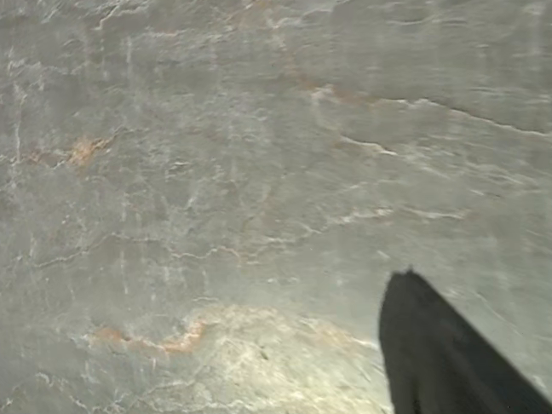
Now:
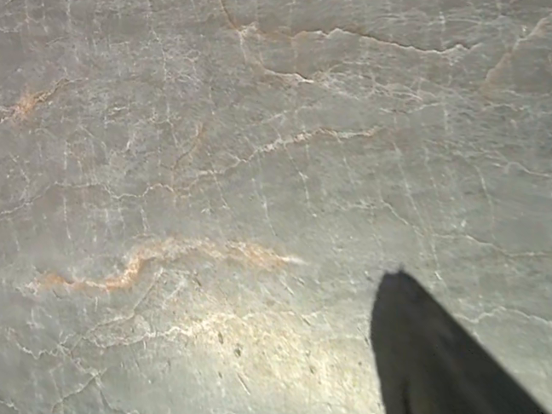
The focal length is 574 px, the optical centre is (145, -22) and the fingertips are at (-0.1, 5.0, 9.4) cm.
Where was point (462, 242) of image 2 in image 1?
out of view
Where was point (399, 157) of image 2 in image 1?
[493, 245]
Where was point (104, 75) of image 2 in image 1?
[165, 127]
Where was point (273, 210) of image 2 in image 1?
[348, 288]
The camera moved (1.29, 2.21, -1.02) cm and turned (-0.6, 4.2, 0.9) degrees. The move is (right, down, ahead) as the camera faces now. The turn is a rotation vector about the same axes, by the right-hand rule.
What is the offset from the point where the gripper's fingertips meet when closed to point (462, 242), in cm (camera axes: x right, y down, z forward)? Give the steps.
Match in image 1: out of view, so can't triangulate
Depth ≈ 23.3 cm
Right of the camera ≈ 12.9 cm
Down from the camera ≈ 10.0 cm
From the fingertips = (right, down, depth) - fingertips = (12.9, 10.0, 23.3) - (-0.1, 5.0, 9.4) = (13.0, 5.0, 13.9) cm
Between the fingers? no
